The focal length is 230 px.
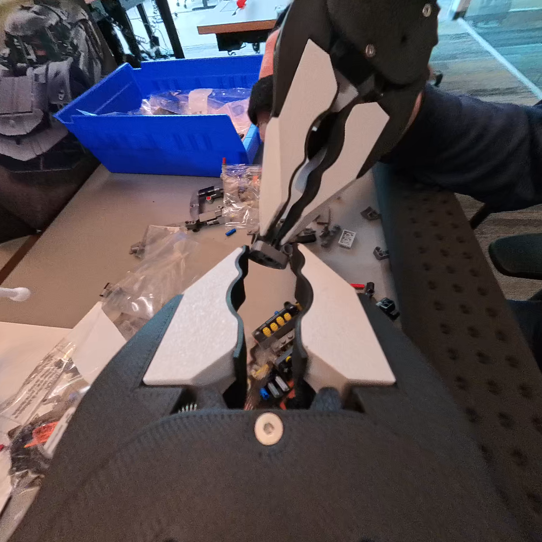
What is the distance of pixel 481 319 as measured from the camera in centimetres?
20.4

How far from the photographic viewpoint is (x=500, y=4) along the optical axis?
8.500 feet

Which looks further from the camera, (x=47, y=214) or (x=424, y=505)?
(x=47, y=214)

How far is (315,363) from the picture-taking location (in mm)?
68

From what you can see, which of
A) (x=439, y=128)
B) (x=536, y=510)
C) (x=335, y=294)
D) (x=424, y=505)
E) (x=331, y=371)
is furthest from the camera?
(x=439, y=128)

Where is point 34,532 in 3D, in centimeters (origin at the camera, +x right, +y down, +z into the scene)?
(-4.1, 4.5, 3.9)

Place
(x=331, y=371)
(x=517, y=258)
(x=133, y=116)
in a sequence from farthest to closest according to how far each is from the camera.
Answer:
1. (x=517, y=258)
2. (x=133, y=116)
3. (x=331, y=371)

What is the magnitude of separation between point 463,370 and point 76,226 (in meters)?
0.514

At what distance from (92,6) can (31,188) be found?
2.647 m

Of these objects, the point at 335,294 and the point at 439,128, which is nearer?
the point at 335,294

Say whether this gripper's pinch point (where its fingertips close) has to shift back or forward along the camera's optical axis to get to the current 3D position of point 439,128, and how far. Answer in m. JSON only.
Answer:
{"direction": "forward", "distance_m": 0.103}

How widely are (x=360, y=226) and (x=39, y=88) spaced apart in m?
0.516

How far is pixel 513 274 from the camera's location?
350 millimetres

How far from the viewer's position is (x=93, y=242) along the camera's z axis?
13.15 inches

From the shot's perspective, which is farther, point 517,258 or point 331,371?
point 517,258

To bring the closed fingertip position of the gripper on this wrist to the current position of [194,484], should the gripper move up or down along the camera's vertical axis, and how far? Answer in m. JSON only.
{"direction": "down", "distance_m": 0.055}

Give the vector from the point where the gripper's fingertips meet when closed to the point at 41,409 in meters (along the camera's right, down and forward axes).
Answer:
(-0.195, 0.133, 0.042)

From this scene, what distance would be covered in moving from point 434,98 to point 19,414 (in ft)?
1.632

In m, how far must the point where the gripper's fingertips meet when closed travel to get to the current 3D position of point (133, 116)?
0.314

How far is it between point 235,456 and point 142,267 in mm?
285

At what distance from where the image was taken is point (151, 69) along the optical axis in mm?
438

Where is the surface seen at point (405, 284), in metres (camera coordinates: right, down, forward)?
(0.138, 0.013, 0.233)

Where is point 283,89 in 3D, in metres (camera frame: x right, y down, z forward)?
(0.006, -0.094, 0.118)

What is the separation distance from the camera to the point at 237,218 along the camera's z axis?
1.052ft

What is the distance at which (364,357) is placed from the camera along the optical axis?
6.8cm

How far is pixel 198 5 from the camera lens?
4.102 meters

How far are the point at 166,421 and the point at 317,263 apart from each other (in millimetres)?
86
